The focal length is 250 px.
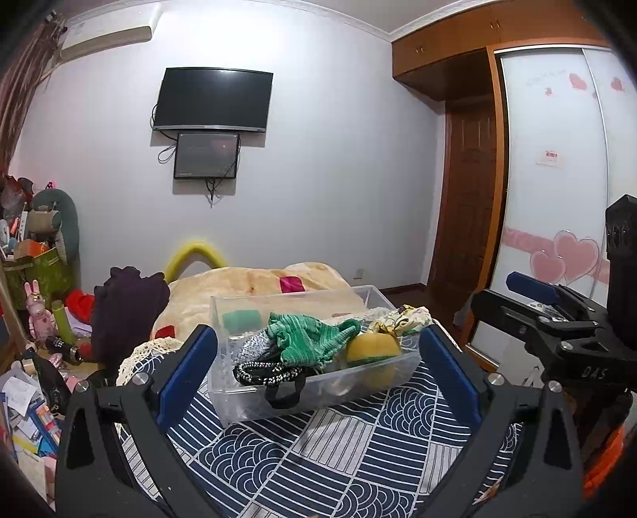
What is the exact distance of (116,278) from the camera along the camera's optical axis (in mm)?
630

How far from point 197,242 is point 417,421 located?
1555 millimetres

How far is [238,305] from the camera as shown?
1.089ft

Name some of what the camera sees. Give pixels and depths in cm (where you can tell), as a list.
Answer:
- black-and-white cord [265,373]
- green knit cloth [311,337]
- yellow sponge [372,349]: 23.9 cm
- wardrobe [557,199]
- beige blanket [255,285]: 82.3 cm
- clear plastic bin [319,403]

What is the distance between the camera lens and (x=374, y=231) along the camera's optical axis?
6.722 feet

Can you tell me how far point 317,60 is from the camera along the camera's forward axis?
4.614 ft

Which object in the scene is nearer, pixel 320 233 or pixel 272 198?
pixel 272 198

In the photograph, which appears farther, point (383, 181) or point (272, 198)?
point (383, 181)

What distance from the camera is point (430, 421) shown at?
23.6 cm

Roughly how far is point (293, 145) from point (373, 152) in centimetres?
68.3

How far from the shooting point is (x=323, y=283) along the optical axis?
947 mm

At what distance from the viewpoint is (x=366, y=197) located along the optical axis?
1926 mm

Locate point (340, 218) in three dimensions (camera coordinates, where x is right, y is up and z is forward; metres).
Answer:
(0.165, 0.310, 1.875)

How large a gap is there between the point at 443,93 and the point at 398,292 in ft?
6.898

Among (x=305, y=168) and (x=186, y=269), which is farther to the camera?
(x=305, y=168)

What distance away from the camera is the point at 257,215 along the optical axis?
1599 mm

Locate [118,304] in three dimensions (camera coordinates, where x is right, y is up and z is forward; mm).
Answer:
(-618, -143, 557)

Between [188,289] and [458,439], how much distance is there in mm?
839
